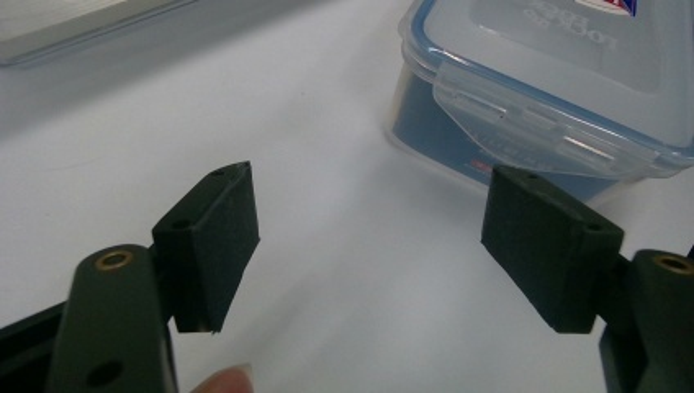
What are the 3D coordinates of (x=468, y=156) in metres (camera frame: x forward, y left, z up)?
(0.182, -0.063, 0.020)

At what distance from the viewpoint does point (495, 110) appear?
15.0 centimetres

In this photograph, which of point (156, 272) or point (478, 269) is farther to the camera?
point (478, 269)

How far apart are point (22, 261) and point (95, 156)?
5.4cm

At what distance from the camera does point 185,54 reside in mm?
210

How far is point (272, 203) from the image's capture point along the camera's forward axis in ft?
0.556

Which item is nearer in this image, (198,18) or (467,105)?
(467,105)

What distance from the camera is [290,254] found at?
0.520 ft

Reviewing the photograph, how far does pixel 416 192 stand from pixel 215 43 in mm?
153

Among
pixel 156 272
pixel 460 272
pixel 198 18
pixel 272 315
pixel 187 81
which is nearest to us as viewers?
pixel 156 272

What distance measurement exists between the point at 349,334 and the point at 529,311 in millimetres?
85

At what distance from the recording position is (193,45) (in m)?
0.215

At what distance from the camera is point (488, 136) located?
162mm

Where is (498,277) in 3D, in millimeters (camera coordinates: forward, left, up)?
(168, -73, -39)

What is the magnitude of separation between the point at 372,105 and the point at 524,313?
136mm

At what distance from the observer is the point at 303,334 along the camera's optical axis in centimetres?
14.2

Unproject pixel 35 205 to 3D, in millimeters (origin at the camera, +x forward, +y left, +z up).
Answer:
(152, 135, -4)

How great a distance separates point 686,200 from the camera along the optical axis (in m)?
0.212

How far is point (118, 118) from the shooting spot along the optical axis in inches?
7.12

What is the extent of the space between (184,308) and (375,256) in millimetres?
100

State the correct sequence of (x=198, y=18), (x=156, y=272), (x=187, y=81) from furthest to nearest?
(x=198, y=18), (x=187, y=81), (x=156, y=272)

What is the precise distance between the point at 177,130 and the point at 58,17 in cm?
9.1

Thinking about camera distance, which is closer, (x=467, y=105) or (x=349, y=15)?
(x=467, y=105)
